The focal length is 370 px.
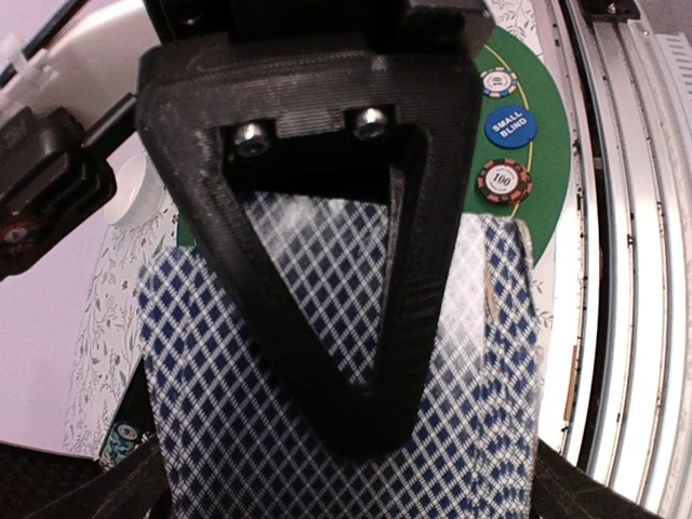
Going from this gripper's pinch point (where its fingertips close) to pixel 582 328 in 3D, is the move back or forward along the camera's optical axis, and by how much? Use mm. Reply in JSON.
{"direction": "forward", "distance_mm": 146}

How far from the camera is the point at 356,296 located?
67 mm

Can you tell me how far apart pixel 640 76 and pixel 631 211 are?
148 mm

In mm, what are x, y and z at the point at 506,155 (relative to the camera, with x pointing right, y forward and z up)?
(141, 288, 86)

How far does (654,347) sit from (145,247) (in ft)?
2.01

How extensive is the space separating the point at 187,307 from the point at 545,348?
0.811 ft

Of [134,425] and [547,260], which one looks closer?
[547,260]

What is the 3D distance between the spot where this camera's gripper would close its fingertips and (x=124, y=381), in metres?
0.48

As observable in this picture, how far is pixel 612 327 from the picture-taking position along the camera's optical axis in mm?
215

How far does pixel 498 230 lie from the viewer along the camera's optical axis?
7.2 cm

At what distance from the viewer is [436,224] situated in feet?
0.21

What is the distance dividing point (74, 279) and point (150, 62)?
0.67m

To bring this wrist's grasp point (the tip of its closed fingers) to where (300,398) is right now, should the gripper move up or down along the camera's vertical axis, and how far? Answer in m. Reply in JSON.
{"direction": "up", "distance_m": 0.027}

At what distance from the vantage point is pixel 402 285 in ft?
0.21

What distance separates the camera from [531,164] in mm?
275

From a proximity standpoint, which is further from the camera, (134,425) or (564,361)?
(134,425)

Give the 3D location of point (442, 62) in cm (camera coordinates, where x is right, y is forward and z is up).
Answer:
(1.9, 6.2, 3.7)

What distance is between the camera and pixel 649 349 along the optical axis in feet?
0.63

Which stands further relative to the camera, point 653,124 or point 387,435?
point 653,124

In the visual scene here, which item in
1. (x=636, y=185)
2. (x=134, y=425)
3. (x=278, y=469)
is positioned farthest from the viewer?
(x=134, y=425)

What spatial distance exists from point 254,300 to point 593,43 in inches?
16.47

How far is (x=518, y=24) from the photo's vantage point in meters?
0.33

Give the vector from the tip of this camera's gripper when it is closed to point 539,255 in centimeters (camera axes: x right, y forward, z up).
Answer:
(14.7, 15.8, 5.1)

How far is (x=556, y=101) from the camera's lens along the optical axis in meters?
0.28

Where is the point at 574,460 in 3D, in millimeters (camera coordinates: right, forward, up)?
(169, 204, -150)

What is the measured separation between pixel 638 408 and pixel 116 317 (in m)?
0.64

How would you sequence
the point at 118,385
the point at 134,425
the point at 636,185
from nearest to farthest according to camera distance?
the point at 636,185, the point at 134,425, the point at 118,385
